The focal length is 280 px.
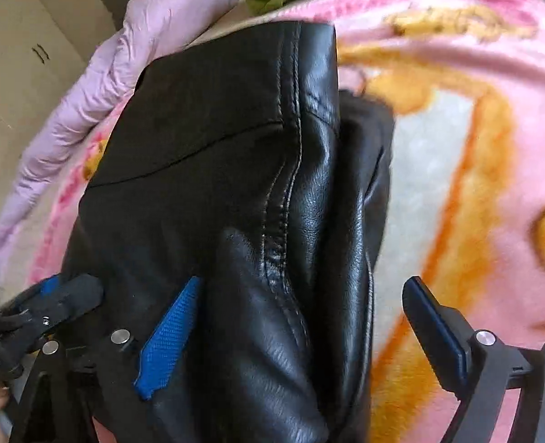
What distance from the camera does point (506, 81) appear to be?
16.6 centimetres

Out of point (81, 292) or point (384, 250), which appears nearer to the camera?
point (81, 292)

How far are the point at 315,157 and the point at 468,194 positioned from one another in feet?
0.369

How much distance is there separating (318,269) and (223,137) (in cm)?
7.7

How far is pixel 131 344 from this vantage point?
0.226 feet

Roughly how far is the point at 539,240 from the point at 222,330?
0.170 m

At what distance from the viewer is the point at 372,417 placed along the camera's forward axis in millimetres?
108

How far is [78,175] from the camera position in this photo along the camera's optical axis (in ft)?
1.613

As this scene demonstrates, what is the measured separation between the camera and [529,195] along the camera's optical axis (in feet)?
0.389

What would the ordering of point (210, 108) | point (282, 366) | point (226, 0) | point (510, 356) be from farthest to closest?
point (226, 0)
point (210, 108)
point (282, 366)
point (510, 356)

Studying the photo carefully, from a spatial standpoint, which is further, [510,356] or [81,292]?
[81,292]

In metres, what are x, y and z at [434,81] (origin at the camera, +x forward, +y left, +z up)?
(0.208, -0.151, 0.133)

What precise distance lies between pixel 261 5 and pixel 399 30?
55.2 centimetres

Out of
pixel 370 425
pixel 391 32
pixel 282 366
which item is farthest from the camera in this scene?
pixel 391 32

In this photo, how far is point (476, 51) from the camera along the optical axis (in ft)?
0.635

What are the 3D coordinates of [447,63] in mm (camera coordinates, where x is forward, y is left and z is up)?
(211, -176, 162)

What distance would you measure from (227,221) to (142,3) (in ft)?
3.387

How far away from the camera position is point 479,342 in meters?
0.058

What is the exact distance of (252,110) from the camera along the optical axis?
12.9cm

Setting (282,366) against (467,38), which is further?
(467,38)

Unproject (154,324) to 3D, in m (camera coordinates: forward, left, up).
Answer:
(0.080, 0.039, -0.033)

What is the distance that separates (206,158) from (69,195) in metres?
0.538

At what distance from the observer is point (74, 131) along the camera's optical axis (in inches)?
27.80
